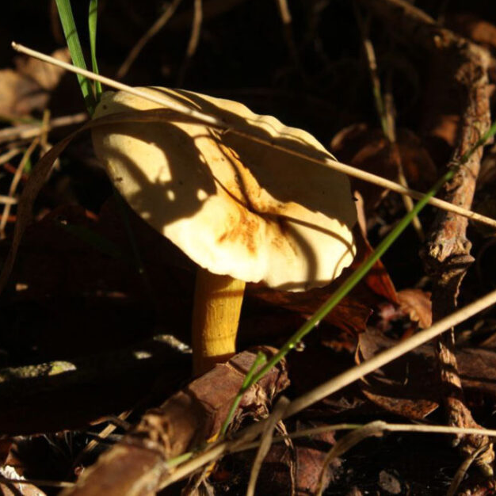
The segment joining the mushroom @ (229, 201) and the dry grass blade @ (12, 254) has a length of 4 cm.
